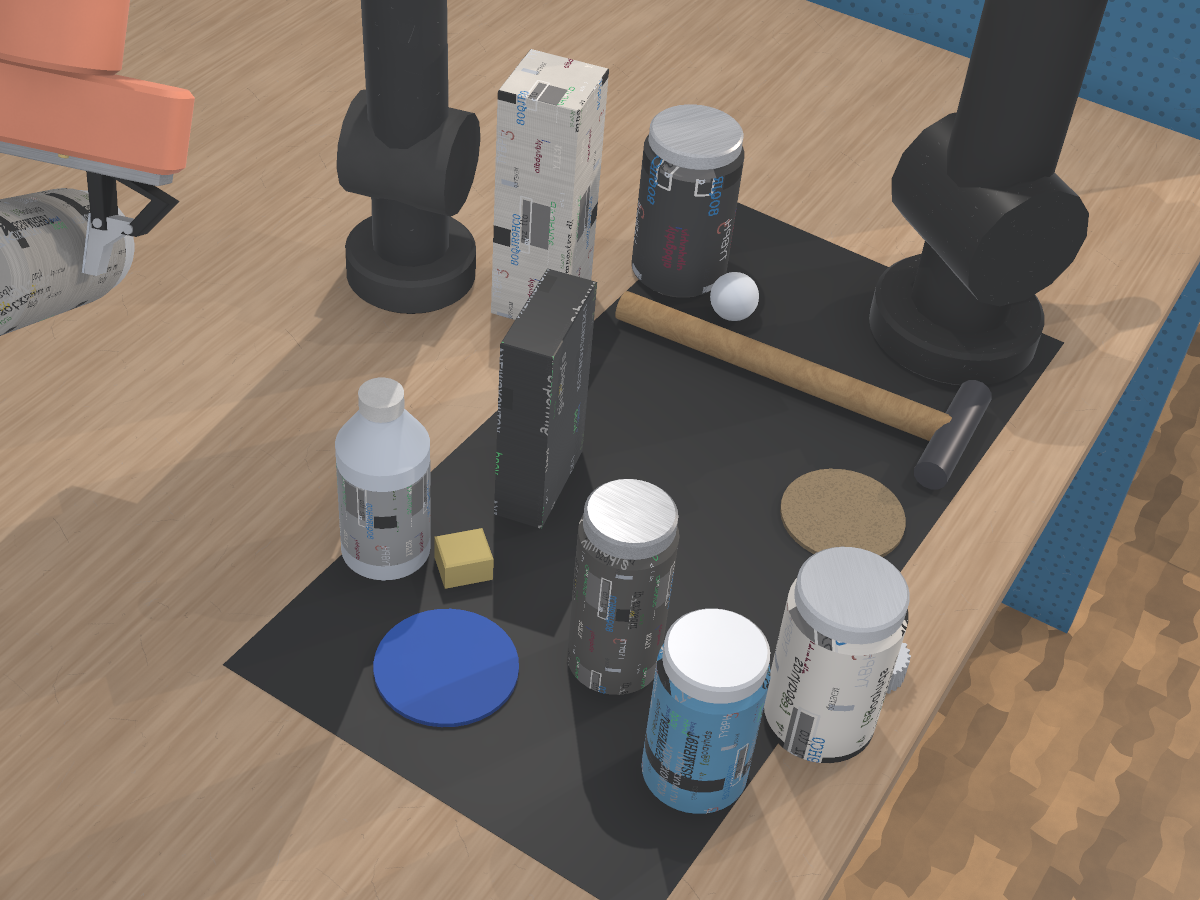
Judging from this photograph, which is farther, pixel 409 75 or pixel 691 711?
pixel 409 75

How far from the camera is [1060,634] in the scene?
2.138 metres

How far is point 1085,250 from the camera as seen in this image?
59.16 inches

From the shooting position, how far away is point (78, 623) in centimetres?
111.4

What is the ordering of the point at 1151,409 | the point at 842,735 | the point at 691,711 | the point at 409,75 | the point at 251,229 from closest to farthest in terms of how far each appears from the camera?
the point at 691,711 → the point at 842,735 → the point at 409,75 → the point at 251,229 → the point at 1151,409

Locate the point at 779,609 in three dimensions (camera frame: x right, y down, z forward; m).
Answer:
(0.128, 0.113, 1.166)

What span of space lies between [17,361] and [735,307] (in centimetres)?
57.9

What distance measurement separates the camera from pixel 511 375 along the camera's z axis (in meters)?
1.112

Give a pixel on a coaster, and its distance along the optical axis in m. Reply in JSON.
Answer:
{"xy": [842, 512], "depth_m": 1.234}

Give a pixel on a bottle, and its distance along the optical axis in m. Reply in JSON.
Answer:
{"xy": [383, 485], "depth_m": 1.093}

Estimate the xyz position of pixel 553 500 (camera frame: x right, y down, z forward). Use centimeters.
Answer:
(-3.4, 3.7, 121.7)

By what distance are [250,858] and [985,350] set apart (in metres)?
0.706

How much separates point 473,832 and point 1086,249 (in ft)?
2.720

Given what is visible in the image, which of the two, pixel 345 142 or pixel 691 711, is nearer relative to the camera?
pixel 691 711

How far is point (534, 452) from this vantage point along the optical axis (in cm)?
115.4

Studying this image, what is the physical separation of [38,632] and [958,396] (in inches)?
28.13

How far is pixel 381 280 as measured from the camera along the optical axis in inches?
53.09

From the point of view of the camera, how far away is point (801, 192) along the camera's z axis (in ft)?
5.042

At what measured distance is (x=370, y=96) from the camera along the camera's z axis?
126.1 centimetres
